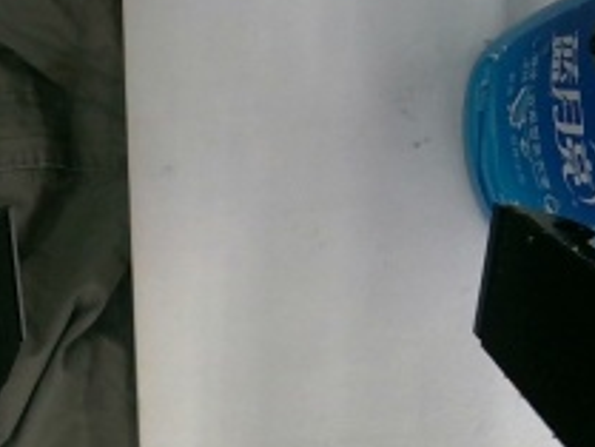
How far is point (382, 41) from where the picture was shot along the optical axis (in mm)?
271

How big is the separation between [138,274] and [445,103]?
14.9 cm

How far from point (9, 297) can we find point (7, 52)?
0.866 ft

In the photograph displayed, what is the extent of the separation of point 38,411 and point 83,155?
0.14m

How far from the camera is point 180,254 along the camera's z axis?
10.25 inches

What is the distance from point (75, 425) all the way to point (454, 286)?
0.624 feet

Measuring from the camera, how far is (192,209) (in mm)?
261

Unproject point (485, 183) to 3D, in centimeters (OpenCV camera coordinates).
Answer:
(7.2, -1.6, 26.2)

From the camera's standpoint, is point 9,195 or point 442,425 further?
point 9,195

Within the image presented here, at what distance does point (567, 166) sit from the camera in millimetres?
216

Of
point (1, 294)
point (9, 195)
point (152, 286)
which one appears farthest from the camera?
point (9, 195)

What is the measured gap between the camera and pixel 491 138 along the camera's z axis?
0.25 meters

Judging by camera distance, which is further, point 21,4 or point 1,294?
point 21,4

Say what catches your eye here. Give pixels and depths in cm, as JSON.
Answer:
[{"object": "bottle", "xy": [553, 149], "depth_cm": 22.1}]

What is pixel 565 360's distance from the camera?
9.0 cm

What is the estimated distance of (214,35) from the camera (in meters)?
0.26

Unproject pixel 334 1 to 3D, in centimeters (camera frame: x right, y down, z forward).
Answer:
(1.5, -9.5, 26.8)

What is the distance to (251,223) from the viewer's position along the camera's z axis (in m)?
0.26
